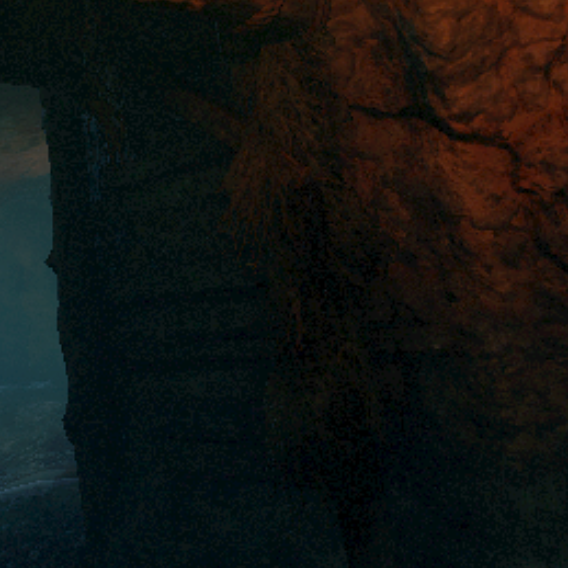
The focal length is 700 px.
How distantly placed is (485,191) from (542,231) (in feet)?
1.25

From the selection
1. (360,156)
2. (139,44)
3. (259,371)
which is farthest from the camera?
(139,44)

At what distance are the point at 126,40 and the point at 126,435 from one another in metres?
3.35

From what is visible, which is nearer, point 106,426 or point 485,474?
point 485,474

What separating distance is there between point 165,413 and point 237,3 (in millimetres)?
3609

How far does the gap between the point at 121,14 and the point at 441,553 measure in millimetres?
4456

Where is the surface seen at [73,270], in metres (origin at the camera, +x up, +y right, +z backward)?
(0.14, -1.85, -6.05)

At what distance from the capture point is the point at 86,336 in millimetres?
6067

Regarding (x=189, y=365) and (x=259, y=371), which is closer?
(x=259, y=371)

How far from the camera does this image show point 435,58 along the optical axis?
3.87 meters

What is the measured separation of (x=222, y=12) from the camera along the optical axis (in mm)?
3736

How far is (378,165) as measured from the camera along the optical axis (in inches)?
179

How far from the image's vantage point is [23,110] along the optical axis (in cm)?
912

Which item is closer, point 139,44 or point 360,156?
point 360,156

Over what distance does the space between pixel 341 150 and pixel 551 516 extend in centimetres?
250

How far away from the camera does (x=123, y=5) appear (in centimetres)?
477

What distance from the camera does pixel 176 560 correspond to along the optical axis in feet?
19.3

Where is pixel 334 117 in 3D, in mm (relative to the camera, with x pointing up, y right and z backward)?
(1108, 319, -4513)

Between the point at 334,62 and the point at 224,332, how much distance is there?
2.17 metres

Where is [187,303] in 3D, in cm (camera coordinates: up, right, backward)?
(-12, -83, -595)

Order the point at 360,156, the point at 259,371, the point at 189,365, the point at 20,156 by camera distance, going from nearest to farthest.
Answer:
the point at 360,156 → the point at 259,371 → the point at 189,365 → the point at 20,156

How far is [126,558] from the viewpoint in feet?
19.3

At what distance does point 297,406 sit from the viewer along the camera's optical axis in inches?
175
